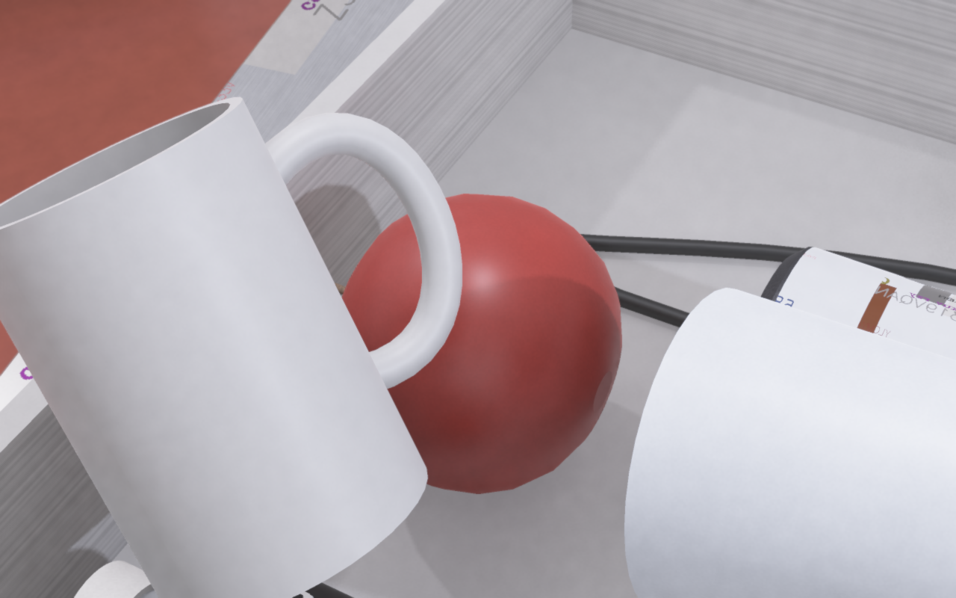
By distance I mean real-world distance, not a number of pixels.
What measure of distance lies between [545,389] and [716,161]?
7.34 inches

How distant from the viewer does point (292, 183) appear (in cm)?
45.4

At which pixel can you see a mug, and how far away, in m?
(224, 347), 0.319 m

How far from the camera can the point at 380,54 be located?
0.483 metres

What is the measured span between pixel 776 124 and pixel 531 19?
0.099 m

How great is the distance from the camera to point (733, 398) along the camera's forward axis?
32.7 cm

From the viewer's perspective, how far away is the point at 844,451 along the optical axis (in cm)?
31.5

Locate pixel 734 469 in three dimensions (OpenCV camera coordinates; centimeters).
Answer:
(5.4, 3.6, 32.2)

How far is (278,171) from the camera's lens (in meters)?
0.345

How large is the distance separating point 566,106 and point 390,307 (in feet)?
0.661

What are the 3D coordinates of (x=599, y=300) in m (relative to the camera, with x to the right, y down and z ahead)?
(0.033, 0.000, 0.413)

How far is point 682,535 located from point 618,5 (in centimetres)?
31.5

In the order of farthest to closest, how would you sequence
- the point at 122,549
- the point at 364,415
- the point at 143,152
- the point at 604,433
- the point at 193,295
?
the point at 604,433, the point at 122,549, the point at 143,152, the point at 364,415, the point at 193,295

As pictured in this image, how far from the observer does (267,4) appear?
219.4cm

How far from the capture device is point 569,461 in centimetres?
45.8

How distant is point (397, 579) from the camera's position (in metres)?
0.429

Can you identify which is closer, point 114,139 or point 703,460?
point 703,460

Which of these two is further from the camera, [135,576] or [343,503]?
[135,576]
